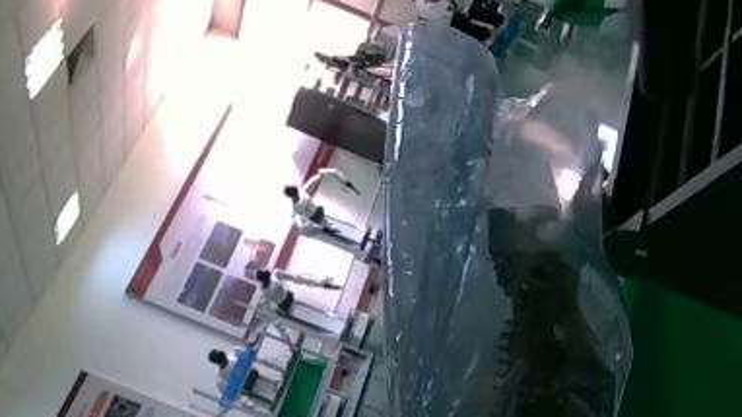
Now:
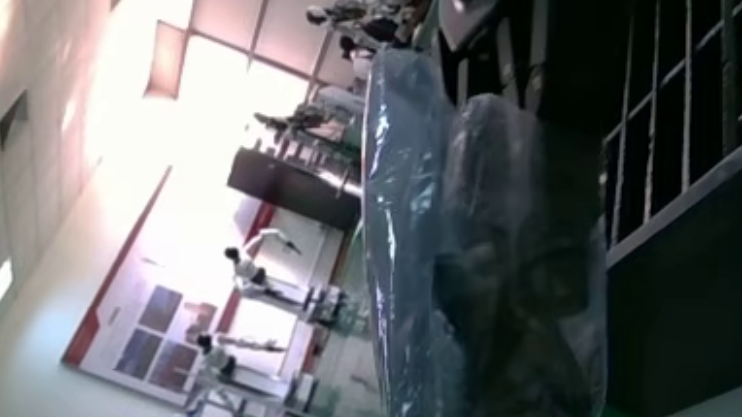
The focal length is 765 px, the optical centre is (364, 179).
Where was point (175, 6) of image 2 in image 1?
out of view
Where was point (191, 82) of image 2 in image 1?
[252, 21]
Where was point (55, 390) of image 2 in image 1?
[120, 319]
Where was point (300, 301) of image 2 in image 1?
[357, 240]
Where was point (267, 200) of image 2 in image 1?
[325, 140]
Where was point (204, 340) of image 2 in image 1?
[263, 275]
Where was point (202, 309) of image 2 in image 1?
[261, 245]
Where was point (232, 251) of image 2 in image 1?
[291, 189]
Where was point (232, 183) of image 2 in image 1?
[291, 122]
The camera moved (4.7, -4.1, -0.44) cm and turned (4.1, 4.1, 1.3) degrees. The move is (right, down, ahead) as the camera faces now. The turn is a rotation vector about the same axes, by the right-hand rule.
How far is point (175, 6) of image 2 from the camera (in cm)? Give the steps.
In image 1: out of view, so can't triangulate
Depth ≈ 885.8 cm
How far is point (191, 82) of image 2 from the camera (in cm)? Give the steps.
In image 1: (252, 21)
Lens distortion: small
Without the rotation = (252, 21) rotated by (-4.1, -4.1, -1.3) degrees = (194, 79)
Shift in x = 194 − 191 = 3 px, too small to triangulate
Depth ≈ 929.4 cm
